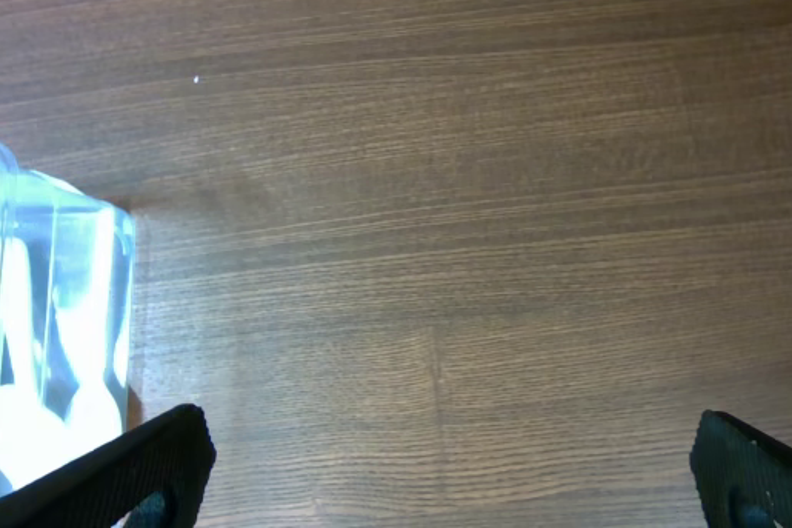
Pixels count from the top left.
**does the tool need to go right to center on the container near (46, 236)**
no

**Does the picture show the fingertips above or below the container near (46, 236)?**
below

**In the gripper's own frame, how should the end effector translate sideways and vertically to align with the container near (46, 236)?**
left by 254 millimetres and down by 50 millimetres

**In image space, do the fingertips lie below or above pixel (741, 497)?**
above

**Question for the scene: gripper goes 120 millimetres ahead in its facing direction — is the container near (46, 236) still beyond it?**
yes

